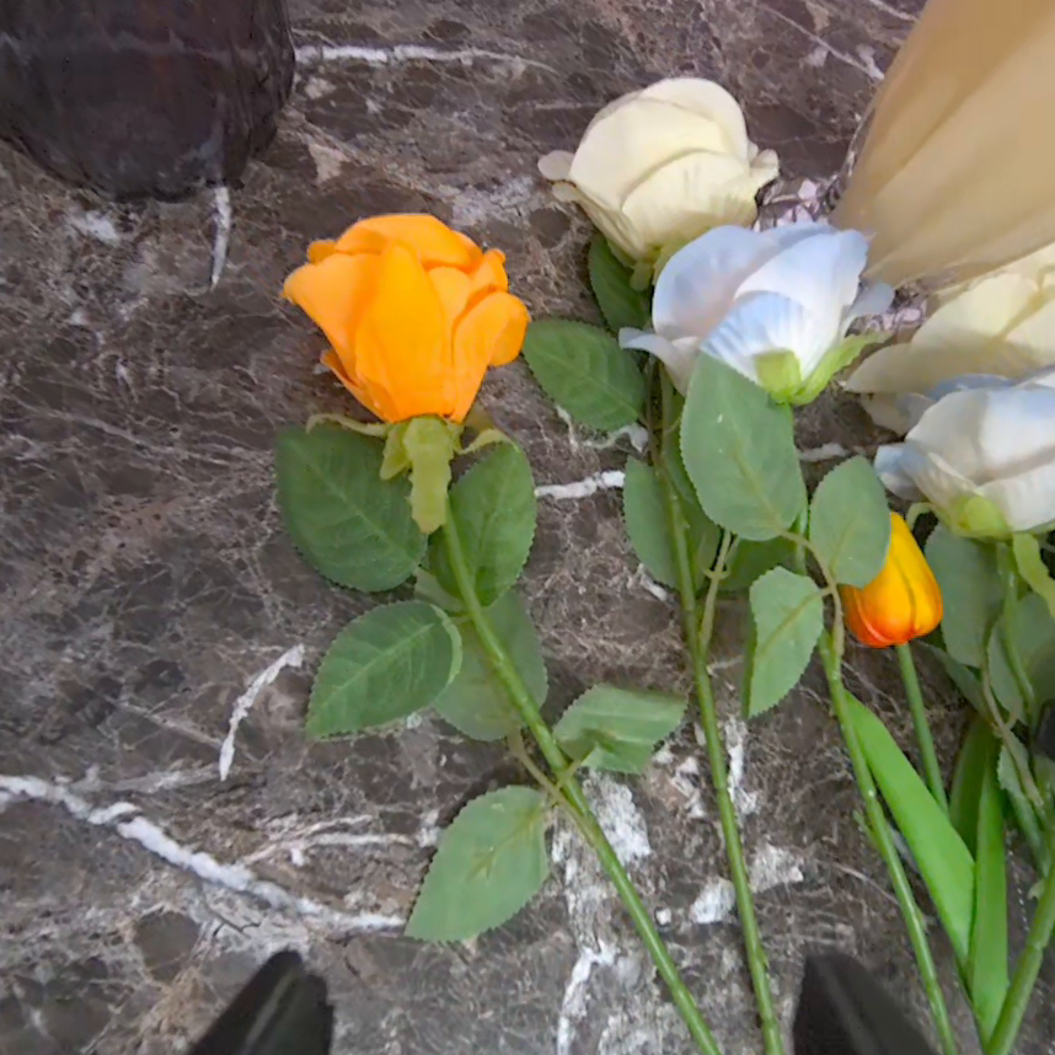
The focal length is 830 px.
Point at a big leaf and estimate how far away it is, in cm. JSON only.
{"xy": [486, 876], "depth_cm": 25.7}
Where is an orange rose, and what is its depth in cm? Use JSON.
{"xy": [412, 306], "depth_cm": 24.3}
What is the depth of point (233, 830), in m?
0.241
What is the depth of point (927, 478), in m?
0.285
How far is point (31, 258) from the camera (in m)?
0.265
